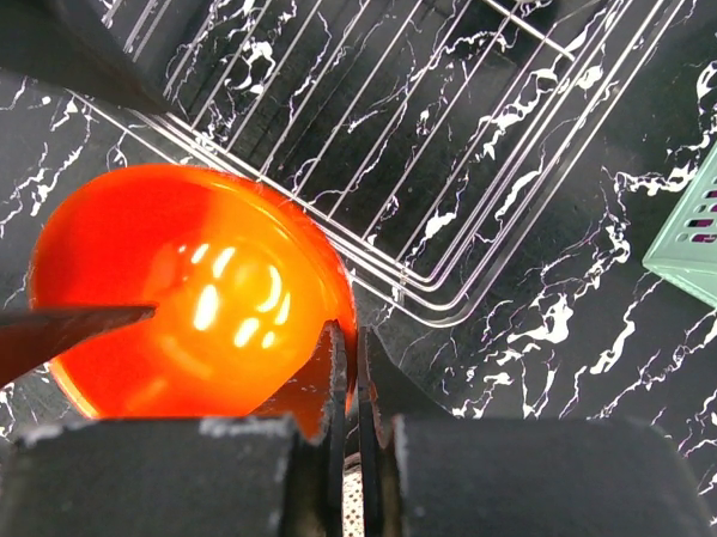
closer to camera: point (596, 179) or point (303, 377)? -> point (303, 377)
How long would a straight line from point (4, 32) to point (322, 254) be? [mm] A rough figure will do. Spell it out. -> one hundred millimetres
Give me the range from the camera to point (87, 296). [mm] A rough figure will do. Spell it out. -> one hundred sixty-nine millimetres
Say the depth of point (322, 254). [mm] A rough figure will do. Spell it out. -> one hundred forty millimetres
Which of the two, point (4, 32) or point (608, 84), is further from the camera? -> point (608, 84)
